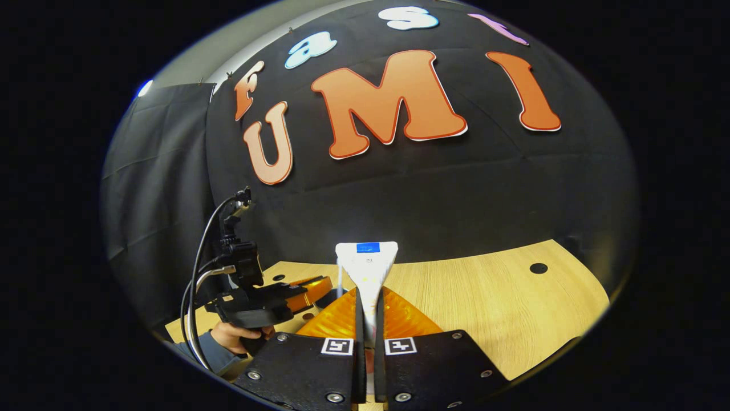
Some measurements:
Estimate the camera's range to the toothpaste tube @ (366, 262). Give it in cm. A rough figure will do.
14 cm
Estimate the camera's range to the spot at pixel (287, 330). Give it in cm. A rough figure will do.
29 cm
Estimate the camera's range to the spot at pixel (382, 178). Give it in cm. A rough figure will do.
46 cm
